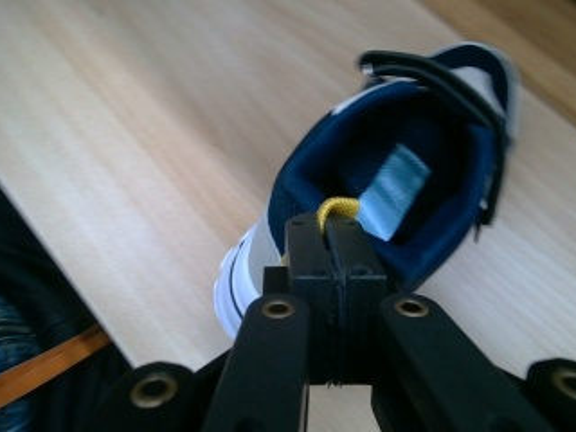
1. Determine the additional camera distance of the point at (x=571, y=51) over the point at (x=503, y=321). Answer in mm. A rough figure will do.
46
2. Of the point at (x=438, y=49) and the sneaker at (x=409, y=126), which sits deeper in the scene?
point at (x=438, y=49)
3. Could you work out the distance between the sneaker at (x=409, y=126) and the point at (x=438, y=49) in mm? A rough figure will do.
174
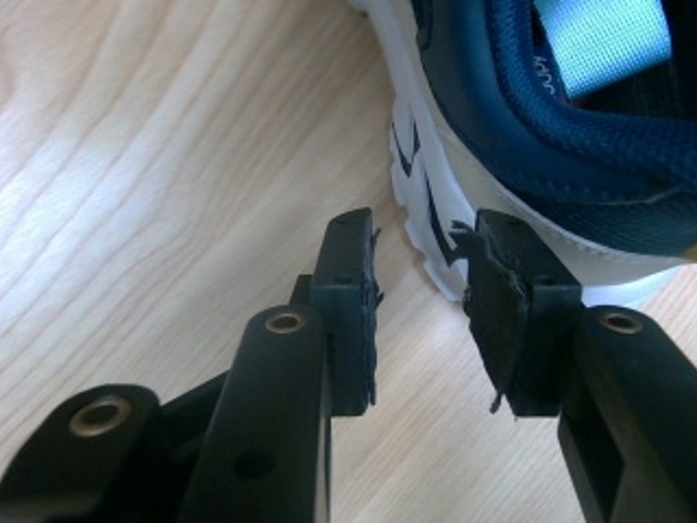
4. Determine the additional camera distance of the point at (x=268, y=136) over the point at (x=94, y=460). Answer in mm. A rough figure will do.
93
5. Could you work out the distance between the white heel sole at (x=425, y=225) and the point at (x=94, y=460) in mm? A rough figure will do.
96
